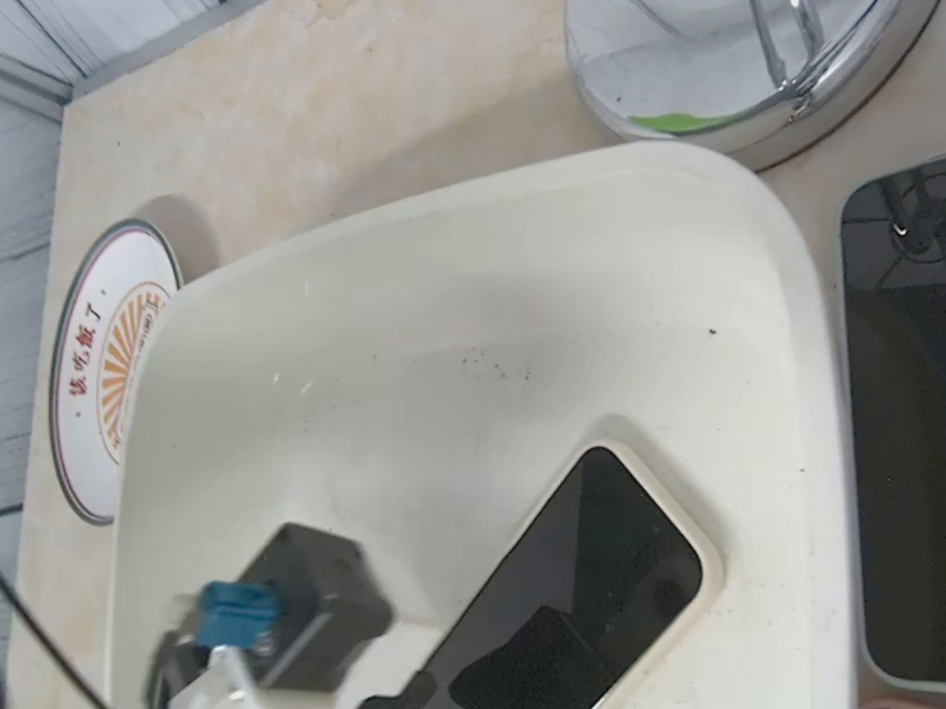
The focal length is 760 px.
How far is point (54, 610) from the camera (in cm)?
59.5
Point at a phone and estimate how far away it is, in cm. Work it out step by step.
Pixel: (602, 575)
Edges: (490, 576), (621, 682)
Span in pixels = √((621 - 490)² + (682 - 576)²) = 169 px
True span ≈ 6.5 cm
Depth = focal length × true span / span in pixels = 760 × 6.5 / 169 = 29.2 cm
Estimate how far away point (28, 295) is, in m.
0.68
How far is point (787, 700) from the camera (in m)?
0.25
